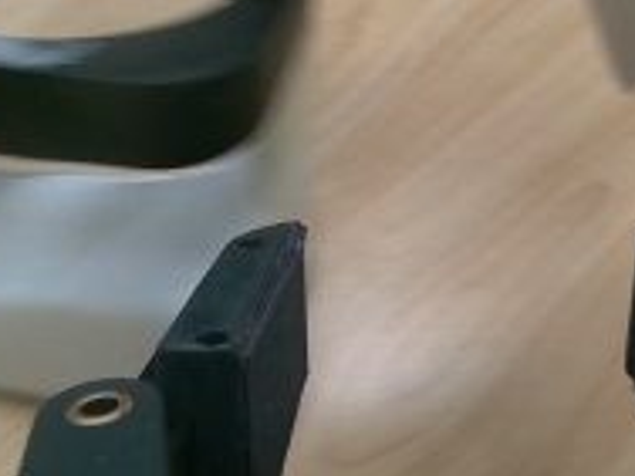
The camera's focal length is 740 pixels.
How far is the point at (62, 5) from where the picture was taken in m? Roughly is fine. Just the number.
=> 0.29
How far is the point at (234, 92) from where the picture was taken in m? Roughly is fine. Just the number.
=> 0.10
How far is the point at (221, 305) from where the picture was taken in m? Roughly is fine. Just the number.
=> 0.08
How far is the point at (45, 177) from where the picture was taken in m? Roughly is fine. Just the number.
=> 0.12
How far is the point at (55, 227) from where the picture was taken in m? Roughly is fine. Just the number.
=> 0.13
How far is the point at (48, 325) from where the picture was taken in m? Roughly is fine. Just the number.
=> 0.14
